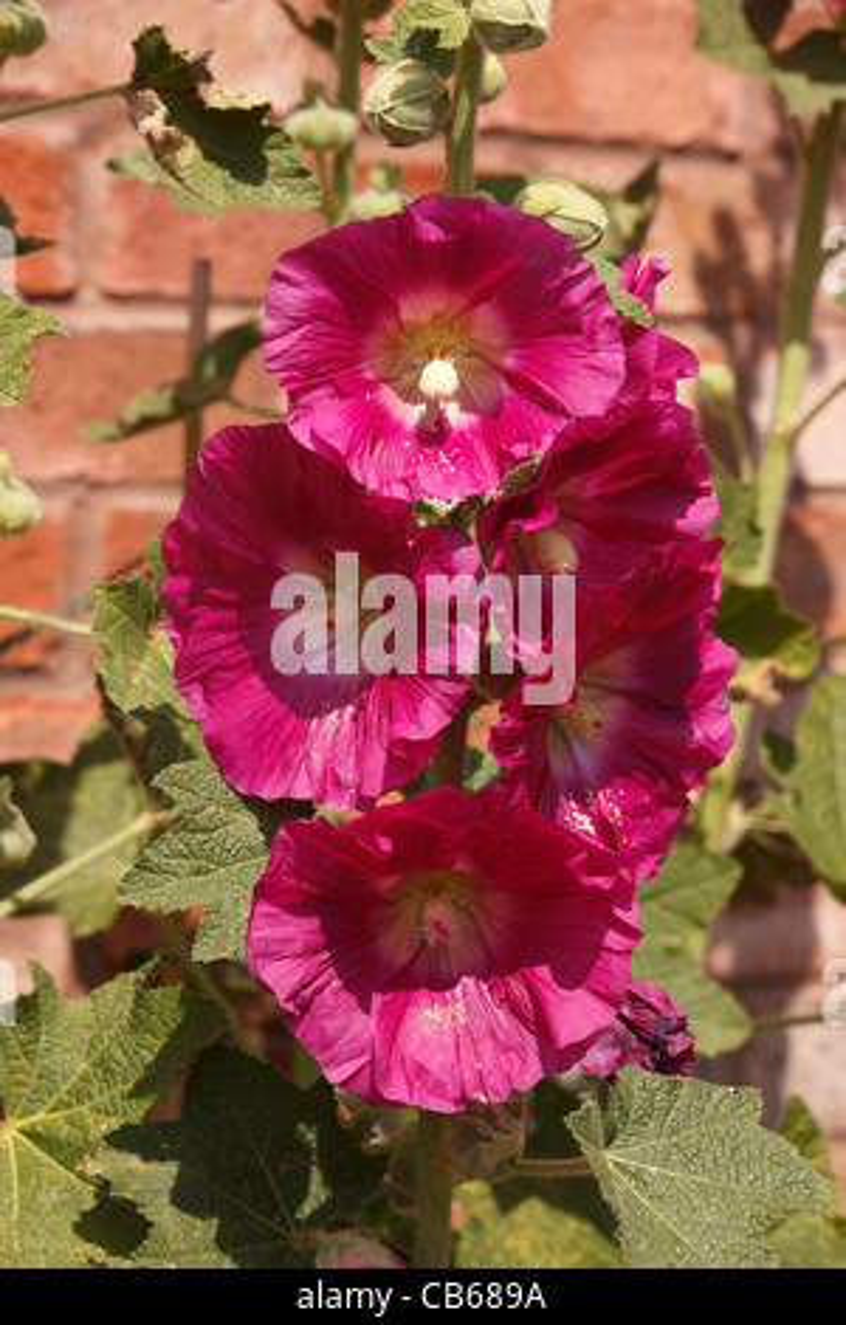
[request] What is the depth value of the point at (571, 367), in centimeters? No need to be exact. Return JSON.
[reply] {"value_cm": 64}
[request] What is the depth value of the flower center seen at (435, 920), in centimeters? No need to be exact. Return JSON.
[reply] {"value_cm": 66}
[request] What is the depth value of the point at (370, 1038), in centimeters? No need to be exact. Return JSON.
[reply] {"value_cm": 66}
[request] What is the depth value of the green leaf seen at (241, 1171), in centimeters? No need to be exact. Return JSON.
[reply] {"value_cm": 74}
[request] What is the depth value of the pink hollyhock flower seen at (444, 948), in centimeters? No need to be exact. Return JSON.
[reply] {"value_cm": 67}
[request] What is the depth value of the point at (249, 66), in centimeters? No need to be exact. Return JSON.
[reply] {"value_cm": 98}
